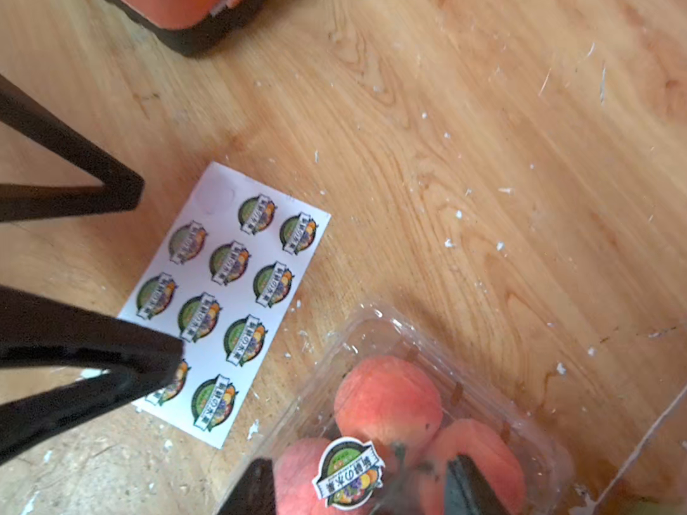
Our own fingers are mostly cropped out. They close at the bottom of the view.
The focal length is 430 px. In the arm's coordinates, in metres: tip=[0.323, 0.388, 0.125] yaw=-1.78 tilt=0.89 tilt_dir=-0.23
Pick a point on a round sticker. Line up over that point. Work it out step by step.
Round sticker: at (350, 472)
Where the gripper would land: (358, 467)
Offset right in the picture ≈ -0.004 m
Offset up in the picture ≈ -0.002 m
Picture right, in the arm's axes = (cos(yaw), sin(yaw)) = (cos(-1.78), sin(-1.78)) = (-0.208, -0.978)
Picture up, in the arm's axes = (-sin(yaw), cos(yaw)) = (0.978, -0.208)
Move = offset right × picture right + offset up × picture up = -0.004 × (-0.208, -0.978) + (-0.002) × (0.978, -0.208) = (-0.001, 0.004) m
New position = tip + move = (0.323, 0.388) + (-0.001, 0.004) = (0.322, 0.392) m
Distance to move = √((-0.001)² + 0.004²) = 0.004 m
Lined up already (within 0.02 m)? 0.004 < 0.02, so yes
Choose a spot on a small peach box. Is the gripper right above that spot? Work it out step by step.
Small peach box: at (398, 413)
Where the gripper would land: (358, 467)
Offset right in the picture ≈ 0.015 m
Offset up in the picture ≈ 0.017 m
Picture right, in the arm's axes = (cos(yaw), sin(yaw)) = (cos(-1.78), sin(-1.78)) = (-0.208, -0.978)
Picture up, in the arm's axes = (-sin(yaw), cos(yaw)) = (0.978, -0.208)
Move = offset right × picture right + offset up × picture up = 0.015 × (-0.208, -0.978) + 0.017 × (0.978, -0.208) = (0.014, -0.018) m
New position = tip + move = (0.323, 0.388) + (0.014, -0.018) = (0.337, 0.370) m
Distance to move = √(0.014² + (-0.018)²) = 0.023 m
Lined up (within 0.02 m)? 0.023 ≥ 0.02, so no
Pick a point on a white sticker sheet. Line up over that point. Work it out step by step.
White sticker sheet: at (227, 295)
Where the gripper would land: (358, 467)
Offset right in the picture ≈ -0.068 m
Offset up in the picture ≈ 0.071 m
Picture right, in the arm's axes = (cos(yaw), sin(yaw)) = (cos(-1.78), sin(-1.78)) = (-0.208, -0.978)
Picture up, in the arm's axes = (-sin(yaw), cos(yaw)) = (0.978, -0.208)
Move = offset right × picture right + offset up × picture up = -0.068 × (-0.208, -0.978) + 0.071 × (0.978, -0.208) = (0.084, 0.052) m
New position = tip + move = (0.323, 0.388) + (0.084, 0.052) = (0.407, 0.440) m
Distance to move = √(0.084² + 0.052²) = 0.099 m
Lined up already (within 0.02 m)? 0.099 ≥ 0.02, so no
